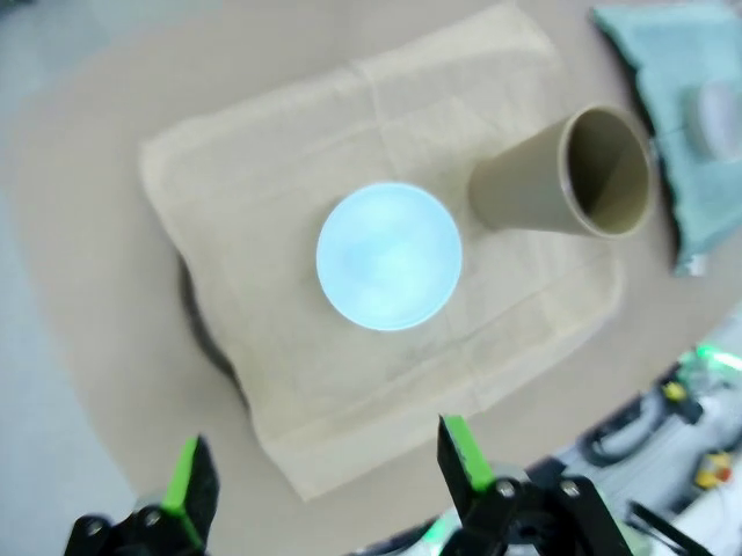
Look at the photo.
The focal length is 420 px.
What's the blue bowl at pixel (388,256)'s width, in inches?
approx. 4.6 in
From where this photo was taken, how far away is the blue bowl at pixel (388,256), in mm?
approx. 330 mm
